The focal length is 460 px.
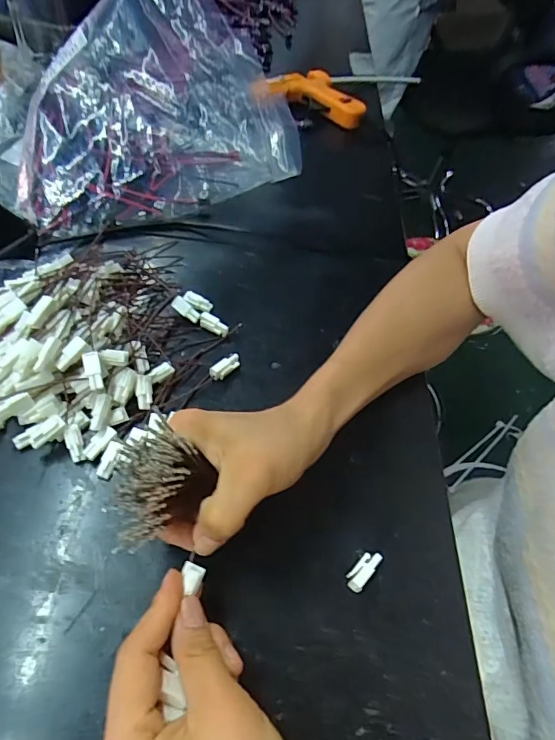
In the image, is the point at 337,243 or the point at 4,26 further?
the point at 4,26

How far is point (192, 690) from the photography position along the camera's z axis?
181 mm

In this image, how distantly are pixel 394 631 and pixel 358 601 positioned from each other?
0.024 m

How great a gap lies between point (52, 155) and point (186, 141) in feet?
0.530

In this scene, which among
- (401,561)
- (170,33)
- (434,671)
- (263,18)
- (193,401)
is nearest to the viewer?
(434,671)

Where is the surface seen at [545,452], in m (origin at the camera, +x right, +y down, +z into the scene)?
(0.156, 0.051, 0.289)

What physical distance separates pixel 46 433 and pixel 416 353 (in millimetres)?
261

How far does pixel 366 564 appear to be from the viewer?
27.4cm

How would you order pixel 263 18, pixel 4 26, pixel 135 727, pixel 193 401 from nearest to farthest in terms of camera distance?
pixel 135 727 → pixel 193 401 → pixel 4 26 → pixel 263 18

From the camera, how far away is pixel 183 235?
452 millimetres

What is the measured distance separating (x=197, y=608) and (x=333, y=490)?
131mm

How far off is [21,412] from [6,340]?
0.190 feet

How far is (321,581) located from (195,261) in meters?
0.294

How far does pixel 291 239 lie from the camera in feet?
1.550

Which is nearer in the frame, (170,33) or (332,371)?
(332,371)

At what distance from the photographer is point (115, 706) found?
16.3 centimetres

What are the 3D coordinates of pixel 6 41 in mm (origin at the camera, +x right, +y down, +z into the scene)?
(-366, -439, 617)

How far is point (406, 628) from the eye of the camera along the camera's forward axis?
26.4 cm

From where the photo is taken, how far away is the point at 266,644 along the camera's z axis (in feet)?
0.804

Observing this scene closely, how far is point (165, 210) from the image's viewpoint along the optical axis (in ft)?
1.513

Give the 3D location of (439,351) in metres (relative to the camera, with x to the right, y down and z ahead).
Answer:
(0.120, -0.011, 0.366)

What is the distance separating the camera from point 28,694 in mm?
210
